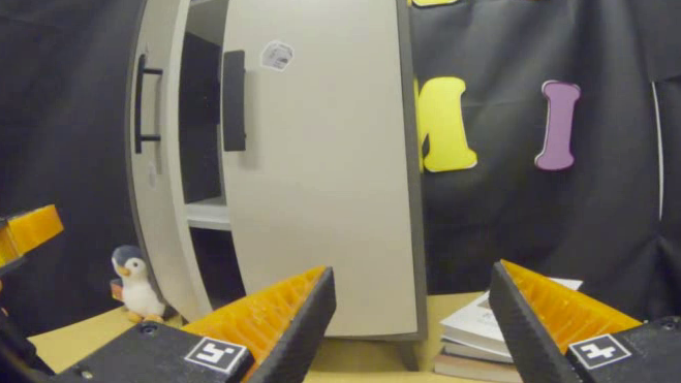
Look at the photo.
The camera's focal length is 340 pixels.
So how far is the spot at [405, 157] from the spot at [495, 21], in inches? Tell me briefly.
The spot at [405, 157] and the spot at [495, 21] are 27.3 inches apart.
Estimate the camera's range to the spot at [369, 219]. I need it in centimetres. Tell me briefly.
The spot at [369, 219] has a depth from the camera of 43.2 centimetres.
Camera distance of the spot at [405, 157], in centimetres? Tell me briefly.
The spot at [405, 157] sits 40.8 centimetres from the camera.
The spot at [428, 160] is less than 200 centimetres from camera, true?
Yes
